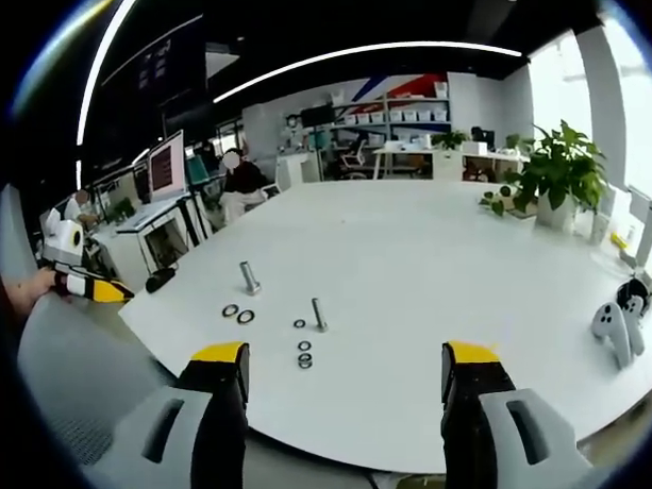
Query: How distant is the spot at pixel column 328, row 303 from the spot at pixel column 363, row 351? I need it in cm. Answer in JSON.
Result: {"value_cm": 12.1}
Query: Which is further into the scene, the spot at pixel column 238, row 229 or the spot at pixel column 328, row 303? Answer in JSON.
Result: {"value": "spot at pixel column 238, row 229"}
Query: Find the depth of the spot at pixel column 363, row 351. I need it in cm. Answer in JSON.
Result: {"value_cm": 28.4}
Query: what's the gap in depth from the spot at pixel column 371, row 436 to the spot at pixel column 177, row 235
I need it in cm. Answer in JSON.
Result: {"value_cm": 203.8}
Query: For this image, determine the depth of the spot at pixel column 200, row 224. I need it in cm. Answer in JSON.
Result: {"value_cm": 202.2}
